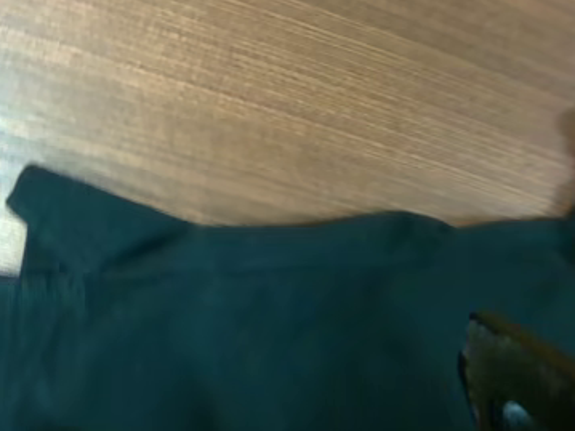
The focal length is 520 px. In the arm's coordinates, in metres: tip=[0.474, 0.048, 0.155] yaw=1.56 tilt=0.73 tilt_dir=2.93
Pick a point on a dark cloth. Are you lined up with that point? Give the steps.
Dark cloth: at (172, 327)
Going straight down, the gripper lands at: (152, 307)
Error right in the picture ≈ 0.010 m
Error up in the picture ≈ -0.009 m
Picture right, in the arm's axes = (cos(yaw), sin(yaw)) = (cos(1.56), sin(1.56)) = (0.011, 1.000)
Picture up, in the arm's axes = (-sin(yaw), cos(yaw)) = (-1.000, 0.011)
Move = error right × picture right + error up × picture up = 0.010 × (0.011, 1.000) + (-0.009) × (-1.000, 0.011) = (0.009, 0.010) m
Goal = tip + move = (0.474, 0.048) + (0.009, 0.010) = (0.483, 0.058) m
Length of the move = √(0.009² + 0.010²) = 0.013 m
Lined up (within 0.02 m)? 0.013 < 0.02, so yes
